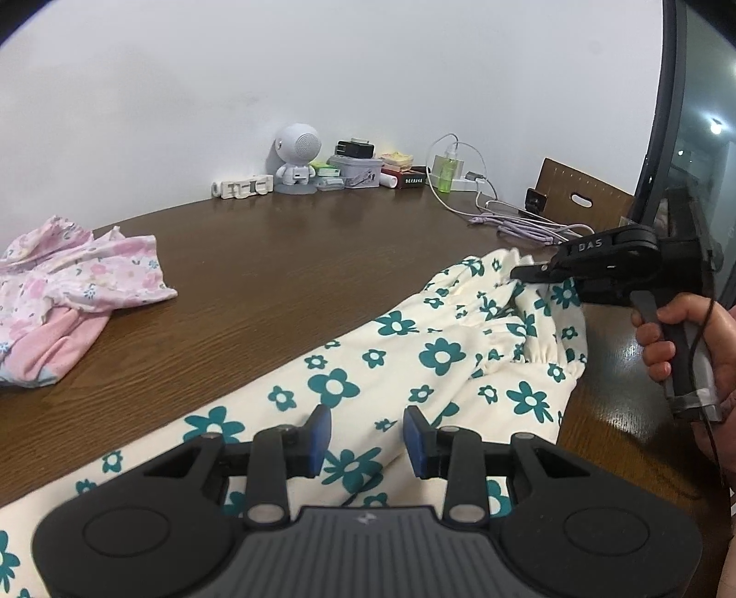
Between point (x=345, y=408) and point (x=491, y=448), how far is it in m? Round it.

I'd say 0.09 meters.

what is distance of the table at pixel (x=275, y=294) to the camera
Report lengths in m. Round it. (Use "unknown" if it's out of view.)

The camera is 0.29 meters from the table at pixel (x=275, y=294).

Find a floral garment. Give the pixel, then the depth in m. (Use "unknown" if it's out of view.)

(x=414, y=363), 0.20 meters

